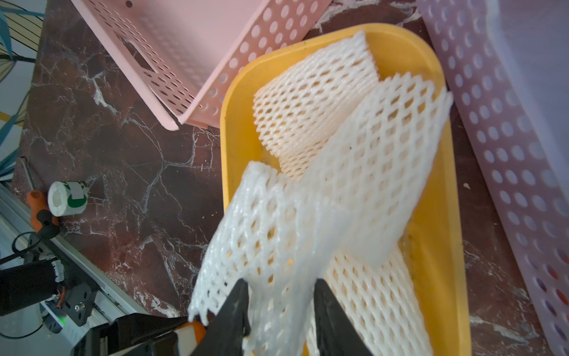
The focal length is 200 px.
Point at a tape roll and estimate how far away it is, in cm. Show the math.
Position in the image: (68, 193)
Edge pixels: (67, 182), (67, 215)
Apparent span = 215 - 182 = 33 px
Physical span ≈ 5.1 cm
Distance from the camera = focal length × physical span / apparent span = 200 × 5.1 / 33 = 30.9 cm
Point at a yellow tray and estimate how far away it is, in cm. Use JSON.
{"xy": [402, 52], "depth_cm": 13.7}
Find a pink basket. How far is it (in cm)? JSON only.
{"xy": [180, 46], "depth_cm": 27.6}
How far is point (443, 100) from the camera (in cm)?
11.0
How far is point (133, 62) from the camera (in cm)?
20.3
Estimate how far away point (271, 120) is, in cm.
16.7
